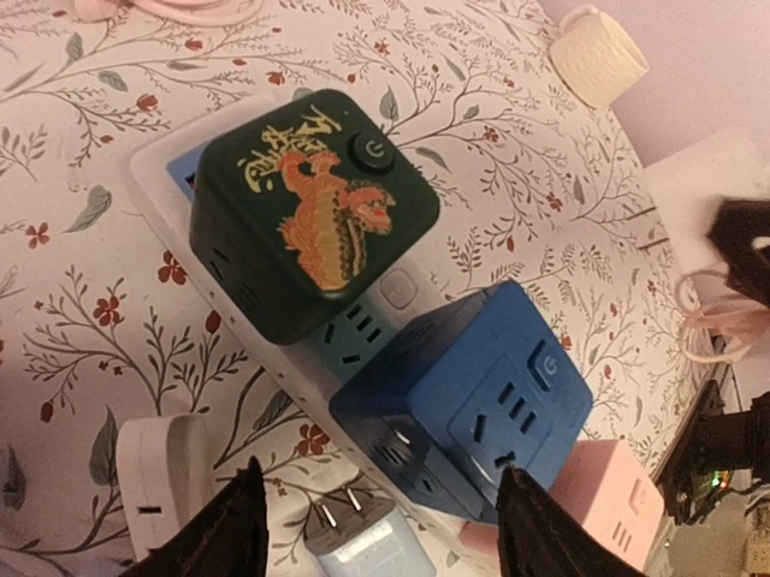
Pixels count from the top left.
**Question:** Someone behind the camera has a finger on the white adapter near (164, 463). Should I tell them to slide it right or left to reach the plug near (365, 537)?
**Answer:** Right.

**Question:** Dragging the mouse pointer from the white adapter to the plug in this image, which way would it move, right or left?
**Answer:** Right.

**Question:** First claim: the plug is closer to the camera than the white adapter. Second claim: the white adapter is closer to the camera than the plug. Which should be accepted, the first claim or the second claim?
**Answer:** The second claim.

